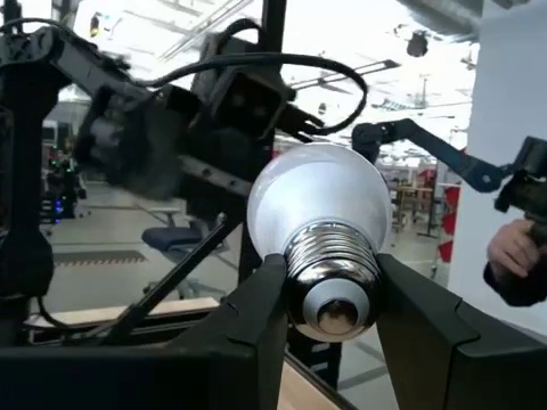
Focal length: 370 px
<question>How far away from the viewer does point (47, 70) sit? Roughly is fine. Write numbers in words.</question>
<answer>Nineteen inches.</answer>
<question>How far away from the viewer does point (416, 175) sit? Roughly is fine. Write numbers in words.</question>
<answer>One hundred eighty-four inches.</answer>
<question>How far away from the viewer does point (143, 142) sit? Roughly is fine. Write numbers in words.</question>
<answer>Ten inches.</answer>
